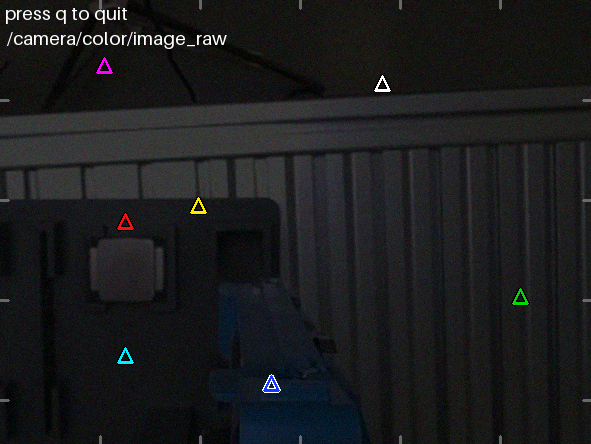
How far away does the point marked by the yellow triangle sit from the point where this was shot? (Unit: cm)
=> 45.9 centimeters or so.
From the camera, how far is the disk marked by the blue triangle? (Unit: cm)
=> Roughly 12.1 centimeters.
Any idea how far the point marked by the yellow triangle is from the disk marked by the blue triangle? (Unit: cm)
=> They're about 34.6 centimeters apart.
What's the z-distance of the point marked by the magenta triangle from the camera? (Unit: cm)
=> Somewhere near 117.2 centimeters.
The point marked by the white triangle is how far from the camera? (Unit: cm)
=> The point marked by the white triangle sits about 127.9 centimeters away.
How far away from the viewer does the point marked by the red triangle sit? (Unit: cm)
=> Looks like 45.0 centimeters.
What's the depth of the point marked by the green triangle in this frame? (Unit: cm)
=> The camera is 50.0 centimeters from the point marked by the green triangle.
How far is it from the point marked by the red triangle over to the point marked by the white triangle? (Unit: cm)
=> Roughly 90.6 centimeters in a straight line.
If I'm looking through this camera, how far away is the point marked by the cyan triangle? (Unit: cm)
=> Roughly 45.8 centimeters from the viewpoint.
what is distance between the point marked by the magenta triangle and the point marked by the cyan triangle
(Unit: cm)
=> Approximately 82.8 centimeters.
